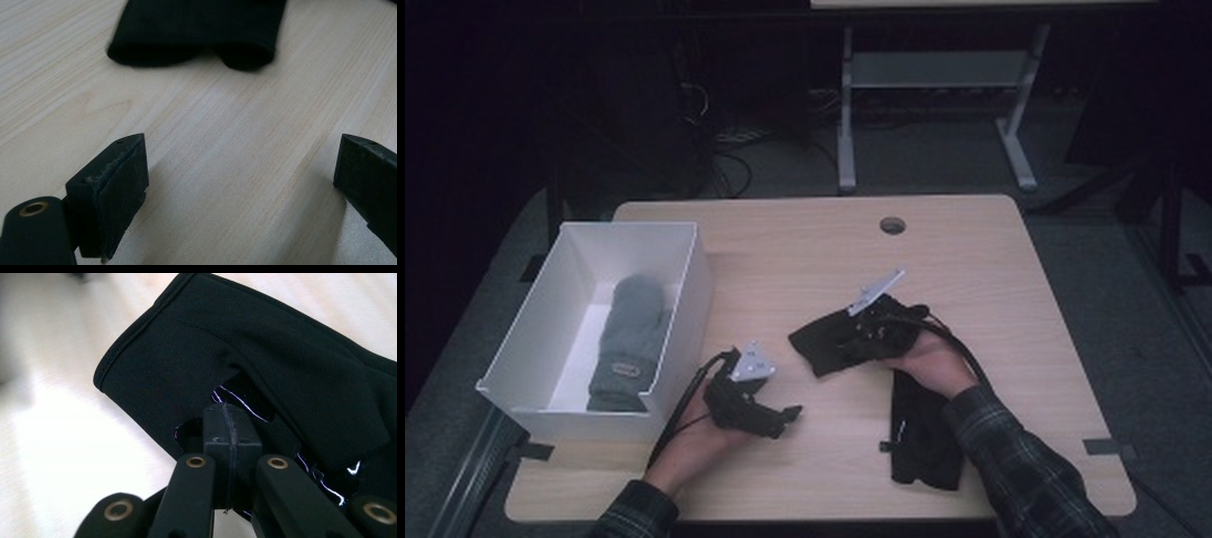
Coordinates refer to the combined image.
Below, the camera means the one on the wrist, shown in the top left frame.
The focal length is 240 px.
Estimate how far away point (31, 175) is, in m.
0.11
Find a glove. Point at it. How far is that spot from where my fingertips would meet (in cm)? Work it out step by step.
Where the fingertips would meet: pixel (240, 148), depth ≈ 11.4 cm
Glove: pixel (197, 33), depth ≈ 14.1 cm
Forward = object depth - fingertip depth = 14.1 - 11.4 = 2.7 cm
Right of the fingertips ≈ -2.4 cm
Down from the fingertips ≈ -6.6 cm
Distance = √(forward² + right² + down²) = √(2.7² + (-2.4)² + (-6.6)²) = 7.5 cm
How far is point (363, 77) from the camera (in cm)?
13.3
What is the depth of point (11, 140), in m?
0.12
